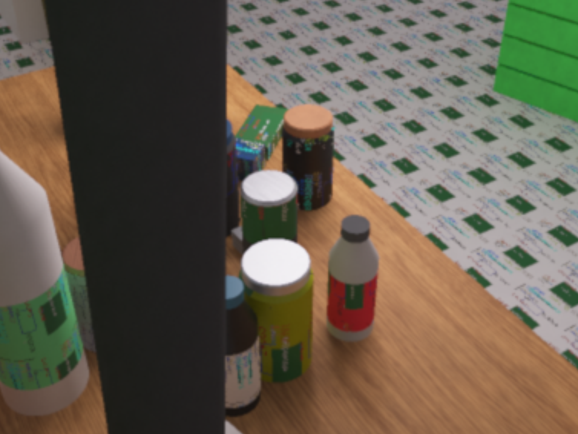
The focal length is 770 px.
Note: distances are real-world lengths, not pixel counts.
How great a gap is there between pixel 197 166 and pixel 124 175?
0.102 ft

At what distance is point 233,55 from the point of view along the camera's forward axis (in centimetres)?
288.2

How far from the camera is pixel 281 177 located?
2.913 ft

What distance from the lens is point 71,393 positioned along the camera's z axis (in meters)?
0.79

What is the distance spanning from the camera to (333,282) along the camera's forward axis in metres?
0.81

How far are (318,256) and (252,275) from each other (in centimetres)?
24.1

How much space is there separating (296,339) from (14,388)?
279 millimetres

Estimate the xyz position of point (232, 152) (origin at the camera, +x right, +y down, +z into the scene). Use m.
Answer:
(-0.068, -0.078, 0.920)

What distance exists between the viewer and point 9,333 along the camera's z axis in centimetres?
70.7

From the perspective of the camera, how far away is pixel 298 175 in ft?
3.26

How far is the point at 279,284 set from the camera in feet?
2.37

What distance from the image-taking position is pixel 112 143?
312mm

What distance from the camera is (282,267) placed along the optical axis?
0.74 m

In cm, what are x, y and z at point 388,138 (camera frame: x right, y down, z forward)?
(31.7, -24.9, 243.5)

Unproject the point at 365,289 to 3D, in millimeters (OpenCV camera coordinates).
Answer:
(80, 75, 809)
